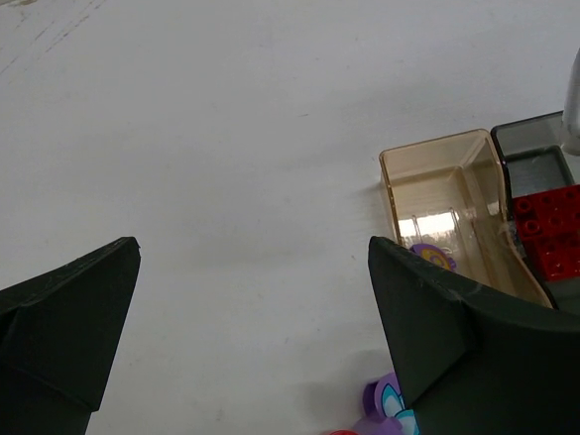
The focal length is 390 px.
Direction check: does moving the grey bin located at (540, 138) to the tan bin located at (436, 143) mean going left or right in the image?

Left

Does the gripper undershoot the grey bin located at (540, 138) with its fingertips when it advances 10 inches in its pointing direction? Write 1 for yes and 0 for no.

0

